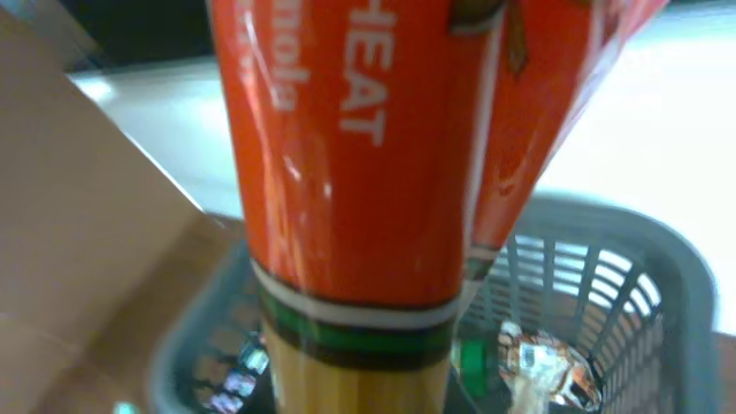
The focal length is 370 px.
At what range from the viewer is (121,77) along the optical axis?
26.62 inches

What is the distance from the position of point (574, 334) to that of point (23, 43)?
100.9 centimetres

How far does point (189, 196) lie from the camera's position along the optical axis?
988mm

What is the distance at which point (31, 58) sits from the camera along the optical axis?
69.1 centimetres

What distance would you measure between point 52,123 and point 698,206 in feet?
3.33

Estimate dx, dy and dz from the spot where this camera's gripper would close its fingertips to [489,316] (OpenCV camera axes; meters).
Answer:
(0.172, 0.118, 0.418)

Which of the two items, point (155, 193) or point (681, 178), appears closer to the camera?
point (681, 178)

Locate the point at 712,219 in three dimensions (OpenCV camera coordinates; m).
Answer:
(0.322, 0.012, 0.342)

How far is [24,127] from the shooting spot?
695 millimetres

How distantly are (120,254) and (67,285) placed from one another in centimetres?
11.7

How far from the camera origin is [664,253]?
27.9 centimetres

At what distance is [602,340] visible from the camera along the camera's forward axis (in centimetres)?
40.0

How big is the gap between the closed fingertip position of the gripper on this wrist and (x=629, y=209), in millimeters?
304

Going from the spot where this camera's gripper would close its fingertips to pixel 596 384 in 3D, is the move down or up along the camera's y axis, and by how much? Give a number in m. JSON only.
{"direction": "down", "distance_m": 0.164}

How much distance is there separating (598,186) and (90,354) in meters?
1.00

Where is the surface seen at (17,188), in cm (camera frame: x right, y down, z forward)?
(-65.5, -3.3, 69.9)

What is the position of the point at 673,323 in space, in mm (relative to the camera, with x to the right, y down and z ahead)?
(214, 82, 256)

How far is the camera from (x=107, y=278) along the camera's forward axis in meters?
0.85

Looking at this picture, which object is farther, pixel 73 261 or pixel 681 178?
pixel 73 261

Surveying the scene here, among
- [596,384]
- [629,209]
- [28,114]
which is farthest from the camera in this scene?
[28,114]

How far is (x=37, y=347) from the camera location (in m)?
0.76

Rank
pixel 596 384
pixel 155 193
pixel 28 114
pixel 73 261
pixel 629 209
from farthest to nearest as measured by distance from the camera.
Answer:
pixel 155 193
pixel 73 261
pixel 28 114
pixel 596 384
pixel 629 209

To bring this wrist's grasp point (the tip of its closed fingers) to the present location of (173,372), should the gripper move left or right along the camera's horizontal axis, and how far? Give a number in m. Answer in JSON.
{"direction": "left", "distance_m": 0.189}

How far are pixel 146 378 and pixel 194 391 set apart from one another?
1.422 ft

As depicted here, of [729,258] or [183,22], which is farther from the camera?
[183,22]

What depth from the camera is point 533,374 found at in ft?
1.47

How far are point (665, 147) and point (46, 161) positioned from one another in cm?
97.7
